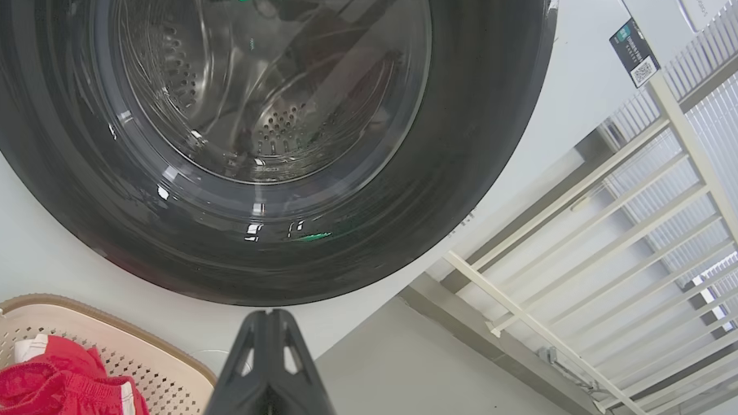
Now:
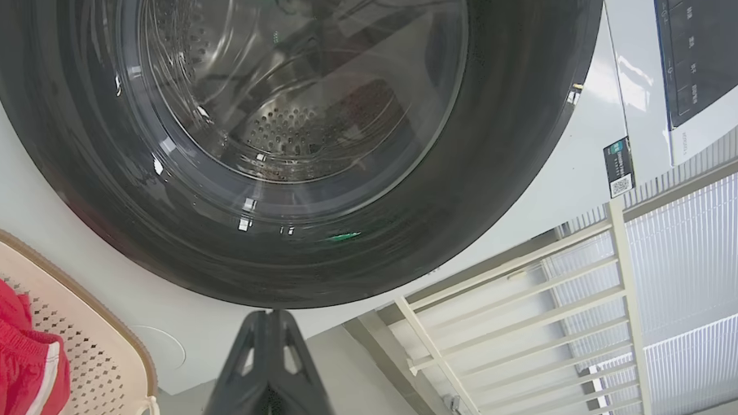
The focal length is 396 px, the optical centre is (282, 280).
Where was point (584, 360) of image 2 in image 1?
[684, 273]
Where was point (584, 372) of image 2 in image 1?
[688, 286]
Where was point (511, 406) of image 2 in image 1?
[616, 343]
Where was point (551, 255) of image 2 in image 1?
[612, 172]
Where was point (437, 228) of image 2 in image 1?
[457, 175]
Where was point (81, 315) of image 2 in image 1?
[146, 354]
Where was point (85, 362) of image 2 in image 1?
[162, 396]
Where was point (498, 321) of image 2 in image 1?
[574, 257]
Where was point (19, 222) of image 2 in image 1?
[71, 285]
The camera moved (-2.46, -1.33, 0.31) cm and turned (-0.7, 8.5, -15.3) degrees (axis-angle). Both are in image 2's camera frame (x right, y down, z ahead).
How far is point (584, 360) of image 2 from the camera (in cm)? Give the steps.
Same point in image 1: (684, 273)
Lens distortion: too large to triangulate
Depth ≈ 185.5 cm
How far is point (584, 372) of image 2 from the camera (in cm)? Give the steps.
Same point in image 1: (688, 286)
Lens distortion: too large to triangulate
Depth ≈ 192.2 cm
